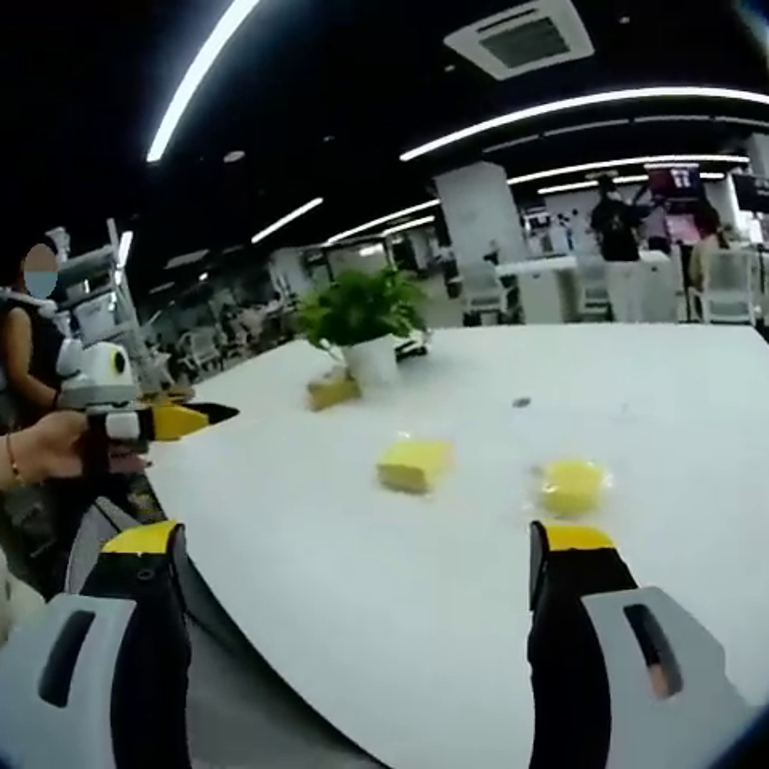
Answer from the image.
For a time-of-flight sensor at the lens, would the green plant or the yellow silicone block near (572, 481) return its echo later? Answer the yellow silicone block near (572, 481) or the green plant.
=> the green plant
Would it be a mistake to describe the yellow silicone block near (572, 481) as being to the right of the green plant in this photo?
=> no
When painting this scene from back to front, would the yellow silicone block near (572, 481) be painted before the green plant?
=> no
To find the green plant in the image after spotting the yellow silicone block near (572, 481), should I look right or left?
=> left
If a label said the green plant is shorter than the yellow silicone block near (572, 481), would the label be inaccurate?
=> yes
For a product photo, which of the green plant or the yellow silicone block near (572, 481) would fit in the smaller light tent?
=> the yellow silicone block
